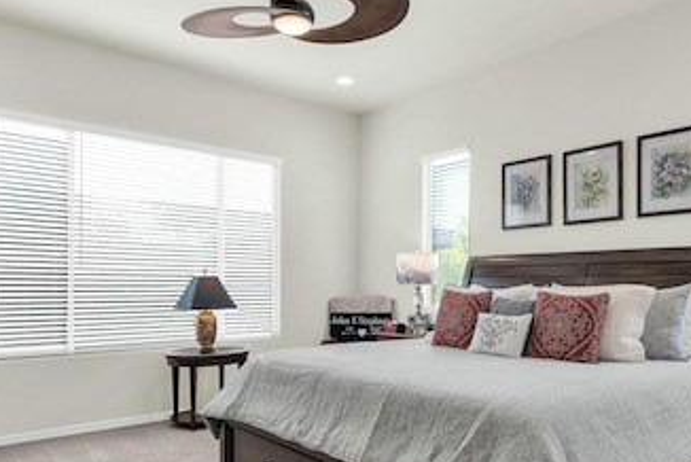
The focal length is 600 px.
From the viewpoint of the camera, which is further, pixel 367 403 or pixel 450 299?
pixel 450 299

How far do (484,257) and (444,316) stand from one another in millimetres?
1220

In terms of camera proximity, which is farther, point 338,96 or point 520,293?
point 338,96

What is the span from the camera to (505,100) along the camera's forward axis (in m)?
4.92

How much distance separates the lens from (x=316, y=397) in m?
2.68

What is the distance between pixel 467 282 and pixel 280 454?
2.49m

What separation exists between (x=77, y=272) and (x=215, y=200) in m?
1.30

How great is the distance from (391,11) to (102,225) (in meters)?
3.02

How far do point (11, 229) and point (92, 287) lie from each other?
0.67 m

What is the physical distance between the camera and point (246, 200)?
569cm

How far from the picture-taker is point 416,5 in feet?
13.3

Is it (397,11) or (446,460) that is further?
(397,11)

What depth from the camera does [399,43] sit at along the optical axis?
4680 mm

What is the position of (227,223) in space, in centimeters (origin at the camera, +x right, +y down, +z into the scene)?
(-104, -4, 556)

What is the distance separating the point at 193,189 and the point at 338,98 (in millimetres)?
1673

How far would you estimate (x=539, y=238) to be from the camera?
14.8 feet

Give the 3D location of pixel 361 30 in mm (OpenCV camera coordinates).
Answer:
(99, -1018, 3227)

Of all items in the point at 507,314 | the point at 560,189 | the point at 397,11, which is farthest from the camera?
the point at 560,189

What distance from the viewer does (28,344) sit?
4.47m

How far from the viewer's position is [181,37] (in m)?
4.71

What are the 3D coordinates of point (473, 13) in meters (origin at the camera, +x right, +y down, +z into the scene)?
(0.88, -1.44, 4.14)

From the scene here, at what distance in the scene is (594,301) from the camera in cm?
312

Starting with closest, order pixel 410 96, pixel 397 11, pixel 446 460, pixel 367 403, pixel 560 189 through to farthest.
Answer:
pixel 446 460, pixel 367 403, pixel 397 11, pixel 560 189, pixel 410 96
